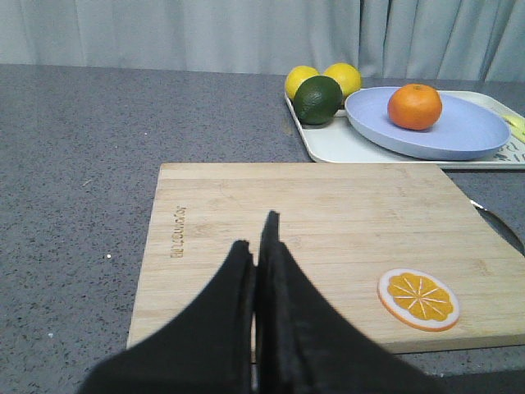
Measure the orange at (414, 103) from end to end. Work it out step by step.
Real size ≈ 6.6 cm
Edges: (414, 84), (414, 130)
Size in pixels = 130 - 84 = 46 px
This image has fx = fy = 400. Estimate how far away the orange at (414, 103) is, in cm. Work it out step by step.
Distance = focal length · real size / size in pixels = 400 · 6.6 / 46 = 57.4 cm
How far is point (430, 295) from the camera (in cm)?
30.7
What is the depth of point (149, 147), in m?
0.51
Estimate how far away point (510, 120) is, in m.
0.66
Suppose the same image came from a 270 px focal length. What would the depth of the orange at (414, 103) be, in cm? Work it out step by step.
Distance = focal length · real size / size in pixels = 270 · 6.6 / 46 = 38.7 cm
